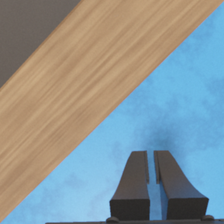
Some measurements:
what is distance of the spot at pixel <54, 204> to the camera -> 28.6 centimetres, roughly.
Estimate depth: the spot at pixel <38, 127>. -> The spot at pixel <38, 127> sits about 26.6 centimetres away.
Tell me the distance between the spot at pixel <18, 3> and the spot at pixel <58, 214>. -> Estimated: 75.7 centimetres.
Between the spot at pixel <18, 3> and the spot at pixel <219, 210>, what's closest to the camera? -> Looks like the spot at pixel <219, 210>.
